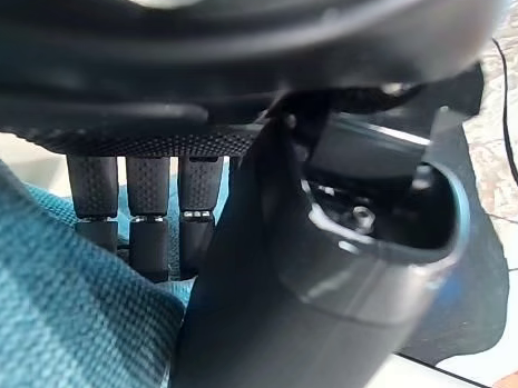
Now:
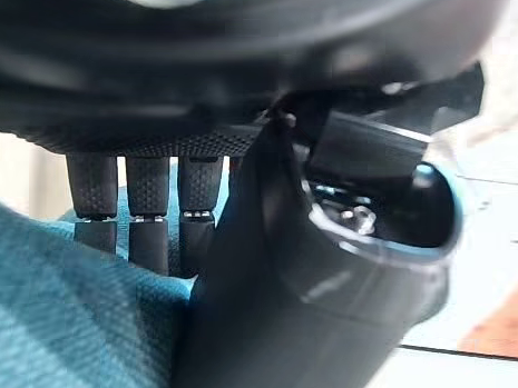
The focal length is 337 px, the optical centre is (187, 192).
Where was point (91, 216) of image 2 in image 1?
on the gripper
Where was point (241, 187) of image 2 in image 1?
on the gripper
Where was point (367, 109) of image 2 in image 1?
on the gripper
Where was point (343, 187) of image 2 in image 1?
on the gripper
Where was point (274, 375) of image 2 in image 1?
on the gripper
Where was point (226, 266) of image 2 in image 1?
on the gripper
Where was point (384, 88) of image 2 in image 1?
on the gripper
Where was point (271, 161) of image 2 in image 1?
on the gripper
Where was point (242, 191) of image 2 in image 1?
on the gripper
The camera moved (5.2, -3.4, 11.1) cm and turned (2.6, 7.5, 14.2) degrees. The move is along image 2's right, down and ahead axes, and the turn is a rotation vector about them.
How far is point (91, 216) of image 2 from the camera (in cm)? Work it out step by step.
In image 1: it moves with the camera, so can't triangulate
Estimated depth ≈ 13.0 cm
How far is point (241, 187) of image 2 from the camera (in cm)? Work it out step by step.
In image 1: it moves with the camera, so can't triangulate
Estimated depth ≈ 7.0 cm
